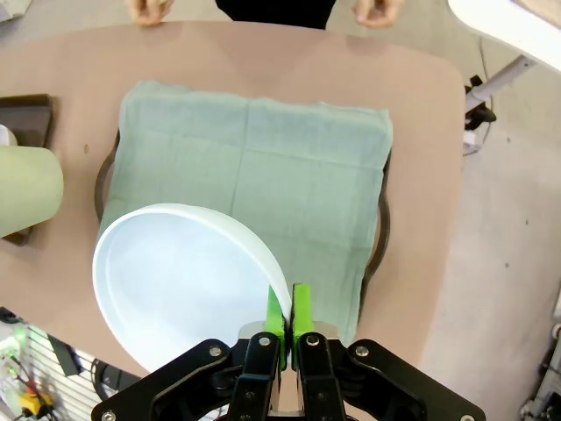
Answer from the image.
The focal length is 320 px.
what depth is point (167,117) at
Tell me briefly. Answer: Depth: 16.8 in.
Pick the nearer of point (209,406) and point (379,203). Answer in a sentence. Answer: Point (209,406) is in front.
Estimate the camera's range to point (62,226). Tell me briefly. Answer: Approximately 18.1 in.
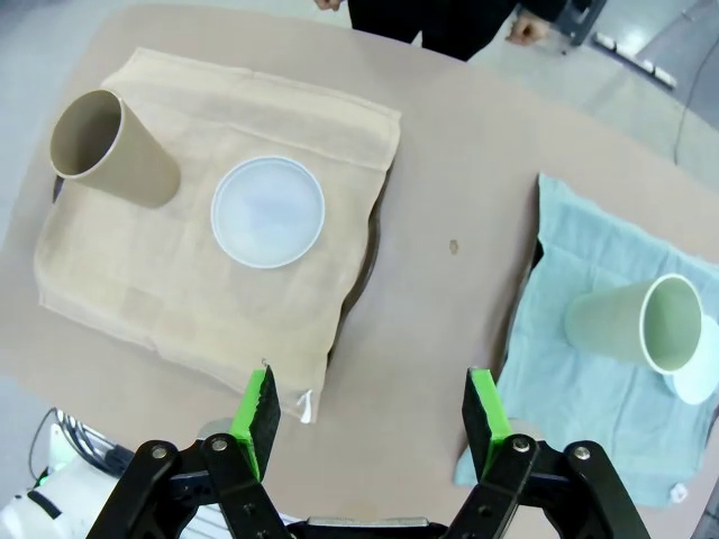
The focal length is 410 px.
what depth is point (600,329) at
Tell me briefly. Answer: Depth: 14.0 in.
Pick the nearer of point (677,195) and point (512,462). Answer in a sentence. Answer: Point (512,462) is in front.
Estimate the camera's range to point (164,425). Tell me briefly. Answer: Approximately 16.7 in.
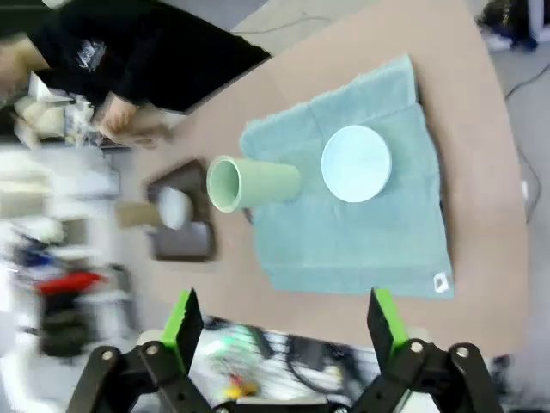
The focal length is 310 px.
what depth is point (271,84) at
Tell me briefly. Answer: Depth: 24.2 in.
Pick the nearer of point (405,286) and point (94,170). Answer in a sentence. Answer: Point (405,286) is in front.
Estimate the camera's range to point (440,55). Tell me briefly. Answer: Approximately 14.9 in.
